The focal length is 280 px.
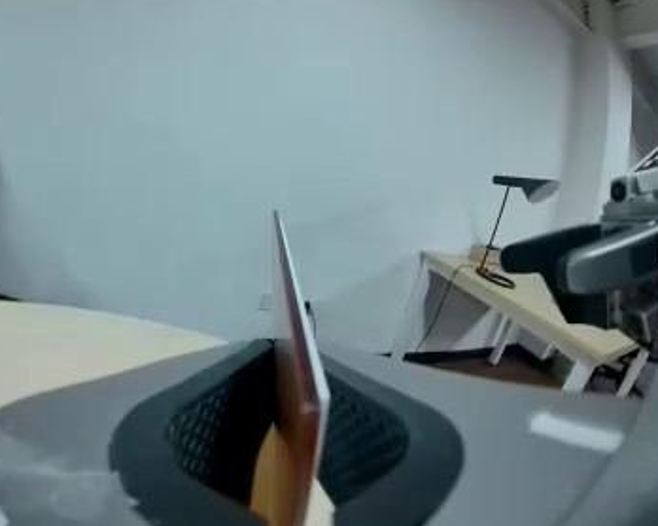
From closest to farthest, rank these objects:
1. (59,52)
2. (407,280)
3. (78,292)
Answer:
(59,52) → (78,292) → (407,280)

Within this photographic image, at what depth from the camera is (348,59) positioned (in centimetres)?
107.5

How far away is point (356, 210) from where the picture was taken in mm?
1356

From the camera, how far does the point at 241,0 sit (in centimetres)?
83.3

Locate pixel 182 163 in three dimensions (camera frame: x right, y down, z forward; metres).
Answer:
(-0.602, -0.398, 1.029)

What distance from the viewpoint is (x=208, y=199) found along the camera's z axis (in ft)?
3.683

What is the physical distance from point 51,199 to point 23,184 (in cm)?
17.2

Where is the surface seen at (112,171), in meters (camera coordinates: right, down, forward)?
(-0.902, -0.353, 0.939)

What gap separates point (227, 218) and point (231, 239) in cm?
9.8

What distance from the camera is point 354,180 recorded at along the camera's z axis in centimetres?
129.6

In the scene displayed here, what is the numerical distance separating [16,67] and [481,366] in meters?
3.180

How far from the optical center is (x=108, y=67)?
764 millimetres

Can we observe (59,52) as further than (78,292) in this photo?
No

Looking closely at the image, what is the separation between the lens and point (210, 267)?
1.242 metres

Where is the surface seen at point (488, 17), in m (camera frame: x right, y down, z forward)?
(0.985, -1.290, 1.188)

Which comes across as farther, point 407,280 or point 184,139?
point 407,280

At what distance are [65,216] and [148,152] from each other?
1.665ft

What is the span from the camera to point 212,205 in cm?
113.8

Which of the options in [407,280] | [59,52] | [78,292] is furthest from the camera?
[407,280]

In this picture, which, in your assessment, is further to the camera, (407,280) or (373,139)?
(407,280)

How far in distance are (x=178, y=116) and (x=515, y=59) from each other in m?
1.890

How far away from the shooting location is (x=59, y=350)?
0.273m

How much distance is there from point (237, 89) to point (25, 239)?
124.5 centimetres
